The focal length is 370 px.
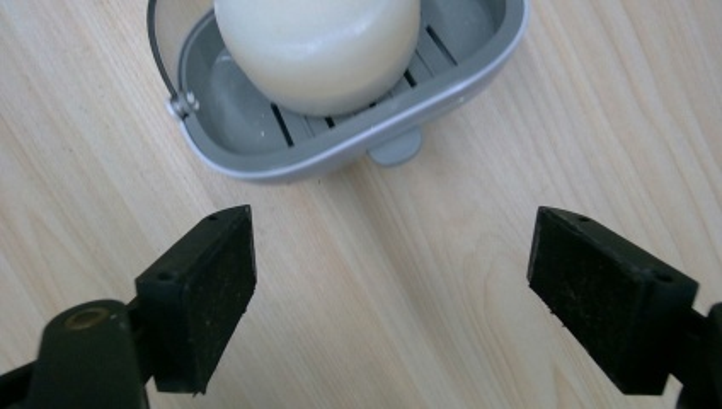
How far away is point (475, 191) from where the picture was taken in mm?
185

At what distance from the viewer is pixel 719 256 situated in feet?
0.628

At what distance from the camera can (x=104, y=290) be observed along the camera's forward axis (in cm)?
18.4

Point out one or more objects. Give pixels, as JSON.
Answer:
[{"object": "dish", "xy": [341, 154]}]

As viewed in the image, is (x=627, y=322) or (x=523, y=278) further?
(x=523, y=278)

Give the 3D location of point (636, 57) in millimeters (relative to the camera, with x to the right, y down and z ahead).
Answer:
(136, -72, 181)

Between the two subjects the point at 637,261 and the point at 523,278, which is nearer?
the point at 637,261

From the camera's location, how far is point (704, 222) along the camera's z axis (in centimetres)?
19.0

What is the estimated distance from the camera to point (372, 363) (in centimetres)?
19.2

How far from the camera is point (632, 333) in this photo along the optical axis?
0.065m

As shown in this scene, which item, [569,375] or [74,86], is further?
[569,375]

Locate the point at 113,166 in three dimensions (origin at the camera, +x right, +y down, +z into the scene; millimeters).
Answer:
(-120, -18, 179)

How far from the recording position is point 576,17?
179mm

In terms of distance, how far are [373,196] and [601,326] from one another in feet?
0.400

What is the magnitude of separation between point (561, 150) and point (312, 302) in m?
0.146

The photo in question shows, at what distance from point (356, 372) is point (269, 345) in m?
0.047

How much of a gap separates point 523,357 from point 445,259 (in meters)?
0.068

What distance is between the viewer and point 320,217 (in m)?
0.184
